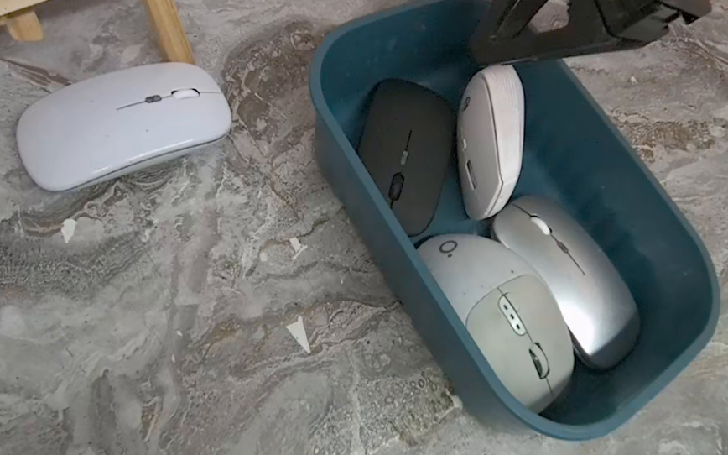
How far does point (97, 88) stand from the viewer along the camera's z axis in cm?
31.4

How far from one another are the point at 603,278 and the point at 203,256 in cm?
22.9

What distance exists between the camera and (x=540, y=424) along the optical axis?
0.24 metres

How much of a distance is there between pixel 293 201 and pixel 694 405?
27.1cm

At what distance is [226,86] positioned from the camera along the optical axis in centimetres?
36.2

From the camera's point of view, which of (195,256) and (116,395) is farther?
(195,256)

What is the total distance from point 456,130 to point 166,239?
18.4 centimetres

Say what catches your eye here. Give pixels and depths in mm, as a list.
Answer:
- storage box (645, 208): 333 mm

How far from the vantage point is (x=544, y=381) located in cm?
28.7

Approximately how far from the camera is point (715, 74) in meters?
0.47

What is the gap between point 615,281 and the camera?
32.8cm

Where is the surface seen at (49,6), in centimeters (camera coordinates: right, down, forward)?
(-19.2, -12.8, 36.1)

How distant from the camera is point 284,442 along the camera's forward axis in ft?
0.92

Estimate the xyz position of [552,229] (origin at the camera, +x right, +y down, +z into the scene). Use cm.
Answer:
(11.6, 0.1, 33.9)

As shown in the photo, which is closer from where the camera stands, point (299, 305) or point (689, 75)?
point (299, 305)

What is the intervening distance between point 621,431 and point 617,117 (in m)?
0.22

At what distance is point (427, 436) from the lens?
0.971 ft

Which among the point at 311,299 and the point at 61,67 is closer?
the point at 311,299
